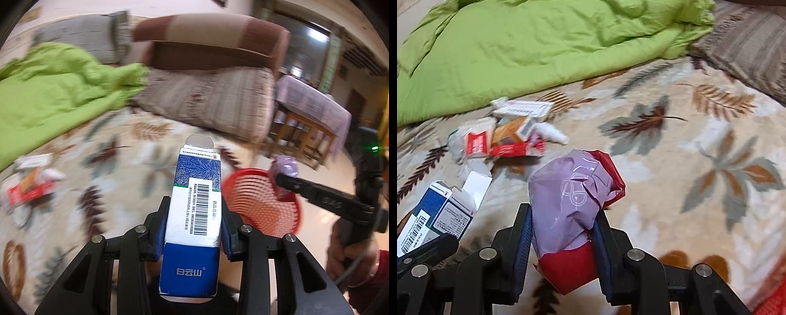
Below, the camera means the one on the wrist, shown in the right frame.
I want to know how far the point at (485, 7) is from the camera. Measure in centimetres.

65.0 cm from the camera.

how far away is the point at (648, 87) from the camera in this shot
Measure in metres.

The point at (648, 87) sits about 0.481 m away.

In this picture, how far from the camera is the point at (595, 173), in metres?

About 0.125 m.

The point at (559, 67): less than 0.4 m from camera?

No

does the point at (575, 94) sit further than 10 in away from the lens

Yes

